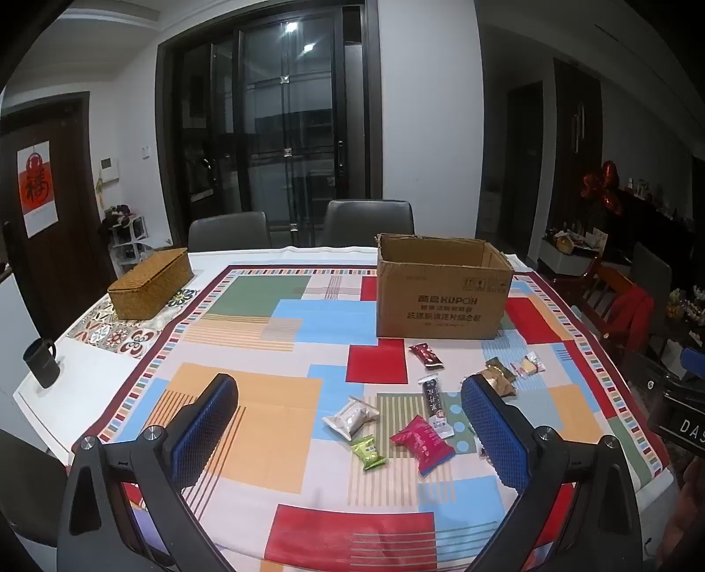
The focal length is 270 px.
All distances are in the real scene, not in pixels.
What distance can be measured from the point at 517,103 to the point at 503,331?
11.291 feet

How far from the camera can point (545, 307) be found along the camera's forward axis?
0.550m

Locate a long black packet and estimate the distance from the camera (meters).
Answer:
(434, 403), 0.339 meters

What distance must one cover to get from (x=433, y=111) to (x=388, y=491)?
161.3 cm

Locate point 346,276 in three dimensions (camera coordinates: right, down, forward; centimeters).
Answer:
(-0.6, -5.9, 70.6)

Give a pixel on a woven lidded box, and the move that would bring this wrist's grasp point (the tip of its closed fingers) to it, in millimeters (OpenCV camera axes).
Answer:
[150, 282], offset (-494, -77, 412)

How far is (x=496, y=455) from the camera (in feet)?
0.234

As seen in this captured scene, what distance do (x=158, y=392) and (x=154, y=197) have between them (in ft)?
6.243

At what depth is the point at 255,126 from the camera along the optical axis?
1.401 meters

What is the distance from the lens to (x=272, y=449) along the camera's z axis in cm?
29.9

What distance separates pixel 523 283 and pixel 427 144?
3.361ft

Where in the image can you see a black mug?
(42, 363)

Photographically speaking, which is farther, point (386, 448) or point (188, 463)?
point (386, 448)

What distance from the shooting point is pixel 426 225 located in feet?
5.036

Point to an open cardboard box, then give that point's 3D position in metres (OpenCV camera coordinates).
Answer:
(441, 299), at (0.151, 0.001, 0.427)

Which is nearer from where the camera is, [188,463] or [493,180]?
[188,463]

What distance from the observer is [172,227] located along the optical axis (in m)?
1.700

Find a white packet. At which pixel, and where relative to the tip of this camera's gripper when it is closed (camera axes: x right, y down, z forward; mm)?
[351, 418], offset (3, 114, 183)

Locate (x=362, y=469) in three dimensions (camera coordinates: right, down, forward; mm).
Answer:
(16, 203, 276)

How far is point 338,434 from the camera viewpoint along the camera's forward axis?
0.320 m

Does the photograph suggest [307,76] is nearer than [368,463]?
No

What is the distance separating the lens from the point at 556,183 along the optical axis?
1834 mm

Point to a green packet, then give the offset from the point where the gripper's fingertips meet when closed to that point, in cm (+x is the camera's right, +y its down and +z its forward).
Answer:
(369, 452), offset (2.4, 14.7, 15.4)
